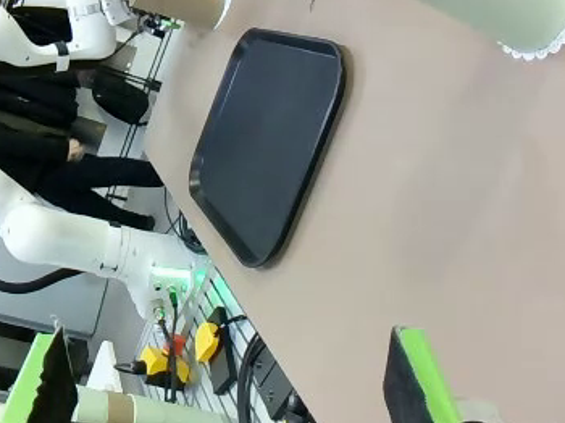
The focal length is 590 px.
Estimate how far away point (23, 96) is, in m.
3.936
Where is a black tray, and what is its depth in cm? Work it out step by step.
Pixel: (263, 141)
Endpoints: (226, 240), (301, 38)
Size in the image = √((301 - 226)² + (240 - 38)²) = 215 px
Physical size ≈ 26.3 cm
Depth = focal length × physical size / size in the image = 590 × 26.3 / 215 = 72.2 cm
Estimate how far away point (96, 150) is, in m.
4.545
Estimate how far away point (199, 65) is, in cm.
106.0
